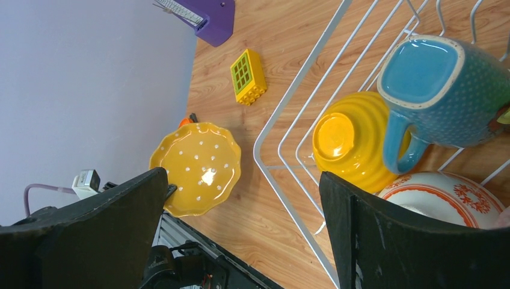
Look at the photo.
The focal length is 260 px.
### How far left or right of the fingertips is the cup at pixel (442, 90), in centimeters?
12.7 to the right

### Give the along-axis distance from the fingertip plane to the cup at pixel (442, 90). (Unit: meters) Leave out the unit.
0.049

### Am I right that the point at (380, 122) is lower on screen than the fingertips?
no

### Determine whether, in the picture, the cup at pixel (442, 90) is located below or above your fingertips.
above

